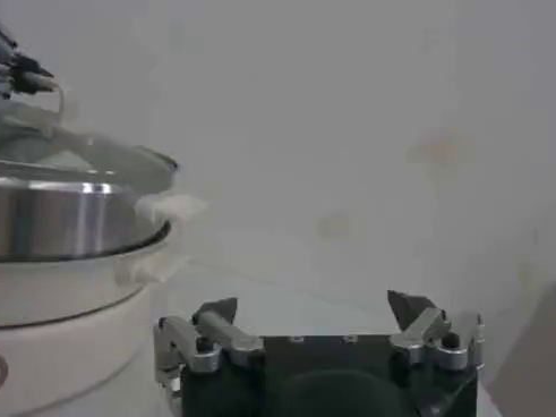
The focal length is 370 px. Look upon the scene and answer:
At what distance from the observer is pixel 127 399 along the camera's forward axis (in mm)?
368

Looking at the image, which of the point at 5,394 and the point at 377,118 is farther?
the point at 377,118

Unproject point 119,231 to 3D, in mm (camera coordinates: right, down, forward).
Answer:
(-138, 20, 328)

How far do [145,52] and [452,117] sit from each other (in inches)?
22.43

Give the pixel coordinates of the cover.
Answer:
(35, 153)

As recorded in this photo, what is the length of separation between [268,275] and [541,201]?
0.526 metres

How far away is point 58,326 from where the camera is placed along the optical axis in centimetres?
31.2

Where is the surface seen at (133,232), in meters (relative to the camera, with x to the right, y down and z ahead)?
(-0.131, 0.022, 0.340)

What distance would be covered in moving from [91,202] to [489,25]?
0.678m

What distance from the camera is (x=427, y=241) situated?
68.1cm

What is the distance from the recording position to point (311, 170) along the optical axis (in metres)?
0.690

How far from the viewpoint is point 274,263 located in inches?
28.38

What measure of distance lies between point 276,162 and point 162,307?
0.323 meters

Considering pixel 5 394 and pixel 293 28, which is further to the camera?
pixel 293 28

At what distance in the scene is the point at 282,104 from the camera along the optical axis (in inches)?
26.84

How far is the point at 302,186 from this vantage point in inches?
27.40

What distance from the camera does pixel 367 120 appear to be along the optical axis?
0.663 m
